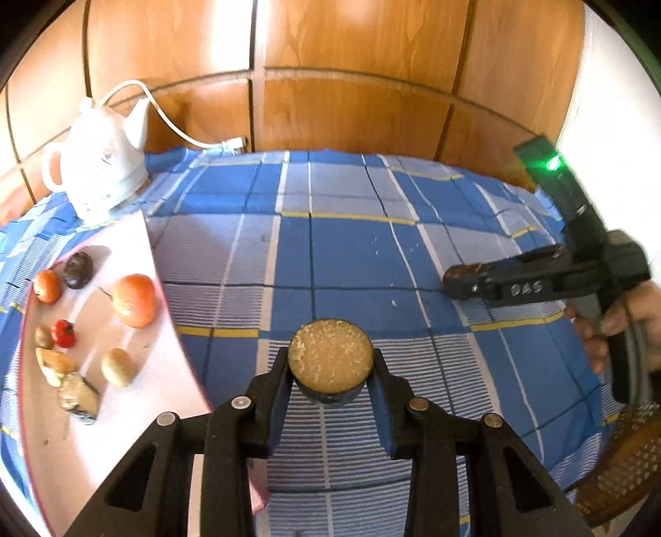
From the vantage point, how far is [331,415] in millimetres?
146

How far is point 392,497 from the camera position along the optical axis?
11.1cm

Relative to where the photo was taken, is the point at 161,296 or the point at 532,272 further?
the point at 161,296

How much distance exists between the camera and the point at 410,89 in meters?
0.354

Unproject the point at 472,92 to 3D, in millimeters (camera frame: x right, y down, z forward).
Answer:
(300, -406, 345)

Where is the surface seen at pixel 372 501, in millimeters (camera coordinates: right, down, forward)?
(26, 126, 109)

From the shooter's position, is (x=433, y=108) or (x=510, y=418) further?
(x=433, y=108)

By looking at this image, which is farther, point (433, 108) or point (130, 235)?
point (433, 108)

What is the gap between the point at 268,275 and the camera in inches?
8.66

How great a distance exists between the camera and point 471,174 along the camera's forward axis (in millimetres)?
469

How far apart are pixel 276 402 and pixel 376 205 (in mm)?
290

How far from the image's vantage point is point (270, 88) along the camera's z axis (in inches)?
13.45

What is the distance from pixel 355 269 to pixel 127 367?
208mm

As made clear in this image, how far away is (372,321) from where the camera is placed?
0.200 metres

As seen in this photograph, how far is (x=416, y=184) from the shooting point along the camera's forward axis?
1.232 feet

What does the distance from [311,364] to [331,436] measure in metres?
0.069

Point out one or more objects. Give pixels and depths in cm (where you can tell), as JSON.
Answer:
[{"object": "smaller orange fruit", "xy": [46, 285]}, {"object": "wooden panelled wall", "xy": [351, 62]}, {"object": "tan oval fruit", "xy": [119, 367], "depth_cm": 12.1}, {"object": "dark purple plum-like fruit", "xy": [77, 270]}, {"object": "large orange-red round fruit", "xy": [134, 300], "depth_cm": 14.2}, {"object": "white electric kettle", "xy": [96, 174]}]

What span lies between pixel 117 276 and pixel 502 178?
31.24 inches
